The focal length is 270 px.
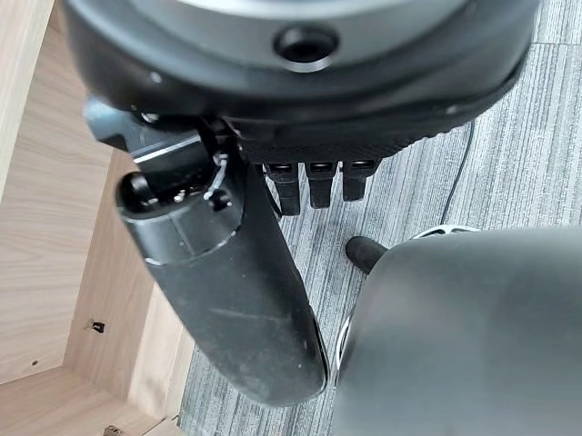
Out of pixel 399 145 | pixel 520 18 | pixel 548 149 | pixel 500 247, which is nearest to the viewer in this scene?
pixel 520 18

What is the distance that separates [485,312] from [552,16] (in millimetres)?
708

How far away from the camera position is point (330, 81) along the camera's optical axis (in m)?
0.05

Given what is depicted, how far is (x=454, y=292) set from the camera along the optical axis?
8.9 centimetres

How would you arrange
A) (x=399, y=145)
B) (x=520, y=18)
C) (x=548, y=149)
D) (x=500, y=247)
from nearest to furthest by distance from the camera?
(x=520, y=18)
(x=399, y=145)
(x=500, y=247)
(x=548, y=149)

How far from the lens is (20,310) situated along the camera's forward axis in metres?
0.51

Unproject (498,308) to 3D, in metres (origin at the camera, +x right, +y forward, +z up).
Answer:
(0.050, 0.066, -0.020)

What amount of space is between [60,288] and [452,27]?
2.465ft

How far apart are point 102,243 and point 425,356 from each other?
27.37 inches

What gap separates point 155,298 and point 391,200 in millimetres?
503

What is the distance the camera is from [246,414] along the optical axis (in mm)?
553

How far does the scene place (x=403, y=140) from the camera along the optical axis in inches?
2.51

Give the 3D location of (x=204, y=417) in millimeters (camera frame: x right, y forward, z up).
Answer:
(-176, 570, -395)

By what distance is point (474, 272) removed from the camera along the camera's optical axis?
9.0 cm

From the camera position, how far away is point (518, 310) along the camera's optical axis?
2.44 inches

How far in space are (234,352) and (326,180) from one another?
71mm

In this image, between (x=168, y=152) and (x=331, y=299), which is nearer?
(x=168, y=152)

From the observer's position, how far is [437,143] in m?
0.51

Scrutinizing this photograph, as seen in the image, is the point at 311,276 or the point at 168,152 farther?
the point at 311,276

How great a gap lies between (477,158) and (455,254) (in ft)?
1.57

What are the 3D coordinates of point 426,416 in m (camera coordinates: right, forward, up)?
(0.032, 0.064, -0.044)

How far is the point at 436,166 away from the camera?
507 mm

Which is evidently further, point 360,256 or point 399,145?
point 360,256
